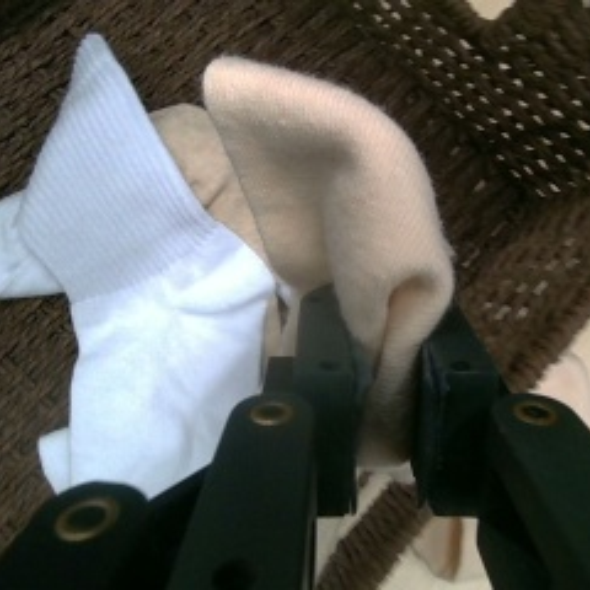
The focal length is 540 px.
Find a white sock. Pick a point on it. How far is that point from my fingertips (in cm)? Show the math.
Where the fingertips would meet: pixel (367, 330), depth ~ 11.4 cm
White sock: pixel (168, 286), depth ~ 23.4 cm
Ahead = object depth - fingertip depth = 23.4 - 11.4 = 12.0 cm
Right of the fingertips ~ -7.7 cm
Down from the fingertips ~ -1.1 cm
Total distance = sqrt(ahead**2 + right**2 + down**2) = sqrt(12.0**2 + (-7.7)**2 + (-1.1)**2) = 14.3 cm
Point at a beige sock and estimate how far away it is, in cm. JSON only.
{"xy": [328, 163], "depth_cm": 8.4}
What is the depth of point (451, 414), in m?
0.078
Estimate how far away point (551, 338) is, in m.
0.172
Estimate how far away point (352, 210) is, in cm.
8.4
